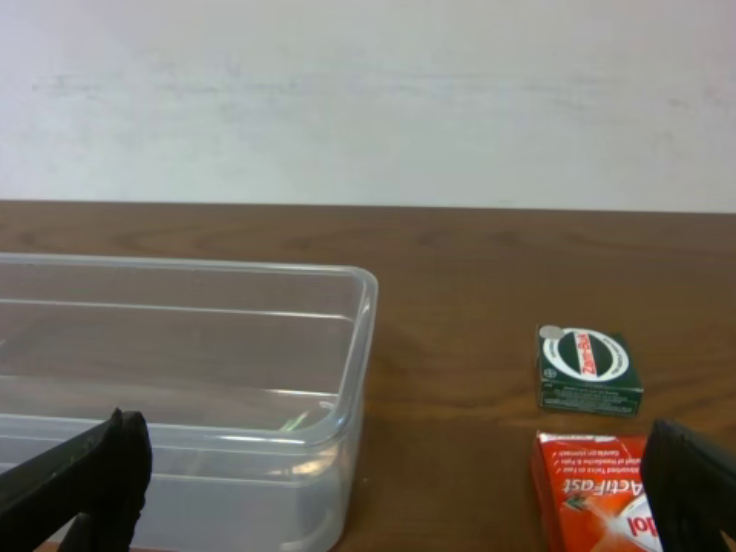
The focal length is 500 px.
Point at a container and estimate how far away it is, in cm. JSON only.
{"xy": [221, 345], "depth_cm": 32.4}
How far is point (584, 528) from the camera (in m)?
0.220
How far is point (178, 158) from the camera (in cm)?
59.0
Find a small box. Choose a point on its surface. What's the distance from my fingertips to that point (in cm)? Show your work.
Where the fingertips would meet: at (394, 456), depth ≈ 9.5 cm
Small box: at (586, 370), depth ≈ 32.0 cm
Ahead = object depth - fingertip depth = 32.0 - 9.5 = 22.5 cm
Right of the fingertips ≈ 12.3 cm
Down from the fingertips ≈ 2.7 cm
Total distance = √(ahead² + right² + down²) = √(22.5² + 12.3² + 2.7²) = 25.8 cm
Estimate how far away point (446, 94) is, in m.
0.538
